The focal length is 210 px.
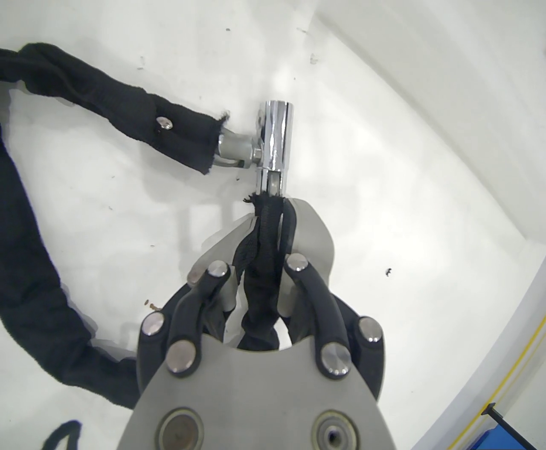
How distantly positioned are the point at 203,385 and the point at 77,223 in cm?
10.6

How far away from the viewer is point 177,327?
64 millimetres

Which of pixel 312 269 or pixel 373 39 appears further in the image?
pixel 373 39

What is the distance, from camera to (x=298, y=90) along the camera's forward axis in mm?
109

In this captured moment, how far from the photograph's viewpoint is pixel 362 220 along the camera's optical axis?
136mm

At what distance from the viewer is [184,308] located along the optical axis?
70 millimetres

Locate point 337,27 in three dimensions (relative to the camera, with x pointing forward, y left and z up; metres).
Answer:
(0.104, -0.039, 0.103)

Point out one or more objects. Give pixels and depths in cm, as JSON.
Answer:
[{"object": "chrome lock cylinder", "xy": [277, 132], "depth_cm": 9.9}]

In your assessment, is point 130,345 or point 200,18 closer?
point 200,18

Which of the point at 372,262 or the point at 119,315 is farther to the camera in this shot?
the point at 372,262

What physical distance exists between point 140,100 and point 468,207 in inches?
9.02

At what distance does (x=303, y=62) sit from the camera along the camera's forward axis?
0.347ft

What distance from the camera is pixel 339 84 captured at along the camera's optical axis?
0.112 meters

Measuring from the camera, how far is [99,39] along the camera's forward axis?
8.6 centimetres

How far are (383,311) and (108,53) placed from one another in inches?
9.32

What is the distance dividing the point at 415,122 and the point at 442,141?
2.8cm

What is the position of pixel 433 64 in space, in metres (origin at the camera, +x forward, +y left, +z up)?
(0.118, -0.106, 0.096)

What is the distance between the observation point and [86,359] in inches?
4.40
